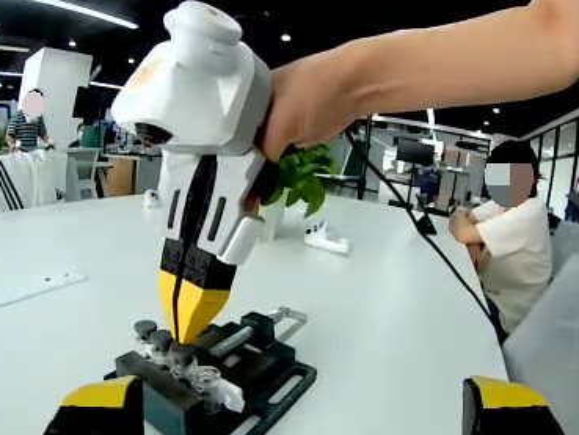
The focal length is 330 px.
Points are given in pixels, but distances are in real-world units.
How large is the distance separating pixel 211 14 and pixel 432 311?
49.4 centimetres

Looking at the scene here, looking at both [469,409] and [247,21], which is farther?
[247,21]

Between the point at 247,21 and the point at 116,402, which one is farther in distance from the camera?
the point at 247,21

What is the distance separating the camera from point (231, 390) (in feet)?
0.664

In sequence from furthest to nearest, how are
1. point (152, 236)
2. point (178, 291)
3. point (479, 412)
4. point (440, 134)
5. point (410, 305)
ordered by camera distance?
point (440, 134)
point (152, 236)
point (410, 305)
point (178, 291)
point (479, 412)

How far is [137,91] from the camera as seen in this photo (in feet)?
0.497

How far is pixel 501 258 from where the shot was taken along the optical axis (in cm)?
95.6

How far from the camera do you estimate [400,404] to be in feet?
0.842

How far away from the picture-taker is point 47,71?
403.8 centimetres

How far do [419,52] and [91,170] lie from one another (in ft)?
10.962

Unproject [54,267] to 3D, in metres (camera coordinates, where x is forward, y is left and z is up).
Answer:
(0.444, 0.391, -0.075)

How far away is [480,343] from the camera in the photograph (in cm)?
37.4

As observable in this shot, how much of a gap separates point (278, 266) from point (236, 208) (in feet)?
1.428

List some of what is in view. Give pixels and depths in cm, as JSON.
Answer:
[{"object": "vise", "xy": [223, 393], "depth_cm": 20.1}]

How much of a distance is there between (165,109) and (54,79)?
6.056 metres

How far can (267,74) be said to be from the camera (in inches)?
7.36

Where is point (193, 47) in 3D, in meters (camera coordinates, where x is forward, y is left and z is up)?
(0.140, 0.046, 0.082)

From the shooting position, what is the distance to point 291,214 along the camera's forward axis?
3.791 ft
